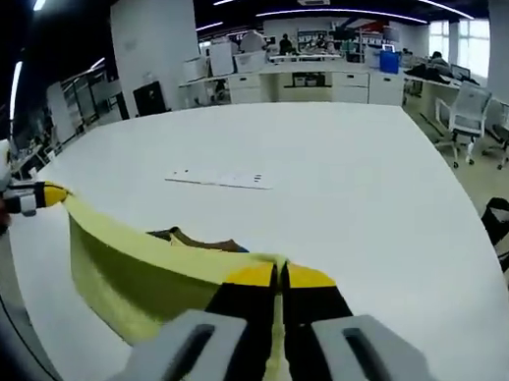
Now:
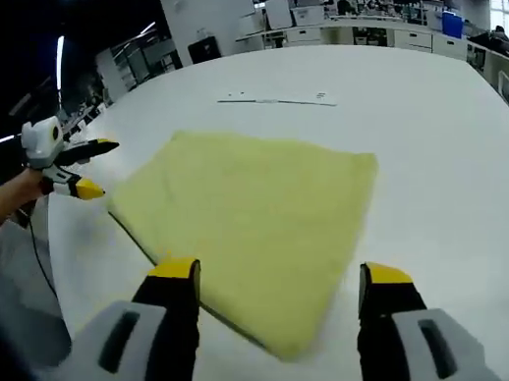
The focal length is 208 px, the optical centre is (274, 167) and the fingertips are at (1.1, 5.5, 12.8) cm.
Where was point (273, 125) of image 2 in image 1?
[218, 214]
